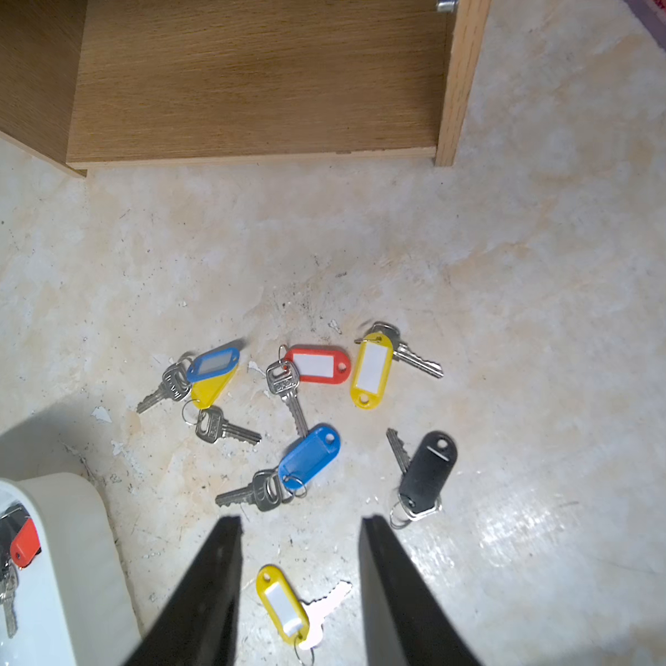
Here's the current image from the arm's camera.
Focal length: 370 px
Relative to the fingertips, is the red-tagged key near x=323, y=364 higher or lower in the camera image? Higher
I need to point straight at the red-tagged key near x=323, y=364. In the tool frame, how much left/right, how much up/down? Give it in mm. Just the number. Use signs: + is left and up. (-26, -51)
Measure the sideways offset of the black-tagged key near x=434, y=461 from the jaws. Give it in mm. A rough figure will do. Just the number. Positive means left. -94
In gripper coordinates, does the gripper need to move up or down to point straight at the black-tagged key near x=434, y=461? down
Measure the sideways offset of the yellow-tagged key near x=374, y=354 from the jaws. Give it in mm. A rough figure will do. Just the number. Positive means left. -59
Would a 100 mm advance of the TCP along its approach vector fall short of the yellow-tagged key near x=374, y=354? Yes
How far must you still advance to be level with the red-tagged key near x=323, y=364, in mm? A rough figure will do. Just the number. 161
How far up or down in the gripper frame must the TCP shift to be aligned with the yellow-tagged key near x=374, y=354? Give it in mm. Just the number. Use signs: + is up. -39
